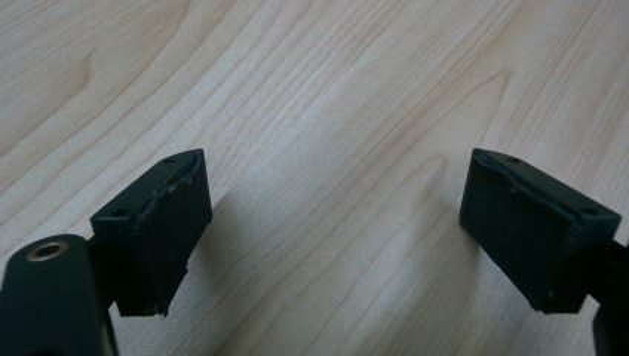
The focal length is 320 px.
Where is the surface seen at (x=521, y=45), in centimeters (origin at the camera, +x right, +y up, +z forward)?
(8.5, 5.4, 13.1)

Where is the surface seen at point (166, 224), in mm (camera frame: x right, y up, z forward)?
(-32, -10, 70)

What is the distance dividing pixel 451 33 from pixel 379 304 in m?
0.11

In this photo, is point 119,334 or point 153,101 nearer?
point 119,334

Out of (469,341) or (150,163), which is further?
(150,163)

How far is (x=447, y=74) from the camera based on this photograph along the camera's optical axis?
12.4 centimetres

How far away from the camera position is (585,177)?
0.11 meters

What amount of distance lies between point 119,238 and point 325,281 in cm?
5.5

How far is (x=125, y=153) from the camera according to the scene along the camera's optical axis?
110mm

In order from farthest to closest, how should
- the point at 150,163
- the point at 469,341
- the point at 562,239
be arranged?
the point at 150,163 > the point at 469,341 > the point at 562,239

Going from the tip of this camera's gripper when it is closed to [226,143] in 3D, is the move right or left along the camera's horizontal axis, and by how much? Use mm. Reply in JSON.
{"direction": "left", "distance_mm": 41}

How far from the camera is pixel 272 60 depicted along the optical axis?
4.99 inches

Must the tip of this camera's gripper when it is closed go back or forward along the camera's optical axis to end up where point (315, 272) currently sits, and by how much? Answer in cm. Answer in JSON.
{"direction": "back", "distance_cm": 1.8}

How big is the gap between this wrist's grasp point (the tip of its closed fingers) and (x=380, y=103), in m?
0.04

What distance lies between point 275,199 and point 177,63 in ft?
0.23

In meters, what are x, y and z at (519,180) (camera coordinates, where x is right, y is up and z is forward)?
(0.047, -0.001, 0.073)

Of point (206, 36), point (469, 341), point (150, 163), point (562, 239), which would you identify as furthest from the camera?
point (206, 36)

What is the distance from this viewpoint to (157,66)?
126mm

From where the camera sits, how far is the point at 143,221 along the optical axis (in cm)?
6.3

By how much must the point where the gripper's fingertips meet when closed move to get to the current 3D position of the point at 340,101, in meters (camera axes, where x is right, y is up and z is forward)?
(-0.001, 0.035, 0.006)

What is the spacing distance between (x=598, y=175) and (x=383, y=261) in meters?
0.08

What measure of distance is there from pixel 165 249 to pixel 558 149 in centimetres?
12.7

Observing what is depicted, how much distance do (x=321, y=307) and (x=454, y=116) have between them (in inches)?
3.19

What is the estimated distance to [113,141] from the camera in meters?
0.11

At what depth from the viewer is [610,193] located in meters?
0.10

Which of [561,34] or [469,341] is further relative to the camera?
[561,34]

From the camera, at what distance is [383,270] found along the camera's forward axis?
0.09 m
